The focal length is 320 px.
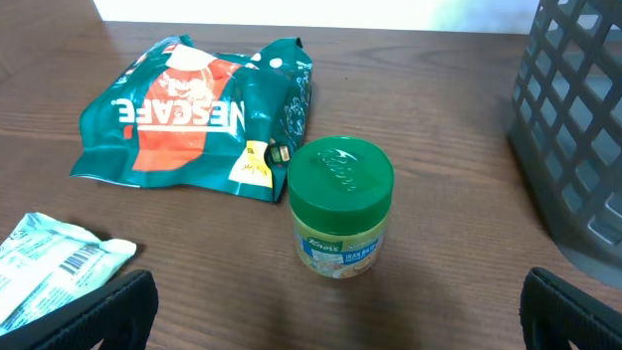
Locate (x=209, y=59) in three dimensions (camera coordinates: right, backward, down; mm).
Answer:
(-93, -294, -106)

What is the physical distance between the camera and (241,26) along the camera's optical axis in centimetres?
58.7

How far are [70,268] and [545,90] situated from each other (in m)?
0.386

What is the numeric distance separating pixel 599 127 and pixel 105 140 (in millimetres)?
381

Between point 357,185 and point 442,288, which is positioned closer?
point 357,185

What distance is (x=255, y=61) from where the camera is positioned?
1.106 feet

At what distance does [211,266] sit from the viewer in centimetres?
24.8

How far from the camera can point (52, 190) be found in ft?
1.017

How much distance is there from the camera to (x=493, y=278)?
9.18 inches

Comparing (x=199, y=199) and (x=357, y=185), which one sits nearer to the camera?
(x=357, y=185)

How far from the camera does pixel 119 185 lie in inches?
12.30

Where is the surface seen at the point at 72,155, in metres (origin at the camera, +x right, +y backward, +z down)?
(-0.259, -0.346, -0.021)

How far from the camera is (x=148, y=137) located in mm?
296

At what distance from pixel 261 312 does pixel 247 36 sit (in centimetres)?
47.7

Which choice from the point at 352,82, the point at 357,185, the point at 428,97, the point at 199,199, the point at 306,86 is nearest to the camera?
the point at 357,185

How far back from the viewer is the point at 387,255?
25.0cm

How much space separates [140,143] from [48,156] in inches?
5.35

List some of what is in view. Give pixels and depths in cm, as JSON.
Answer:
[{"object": "small pale green sachet", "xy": [50, 264], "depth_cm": 21.4}, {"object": "green Nescafe bag", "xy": [204, 110], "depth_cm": 29.0}, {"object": "green-lidded jar", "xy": [340, 207], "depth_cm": 18.0}]
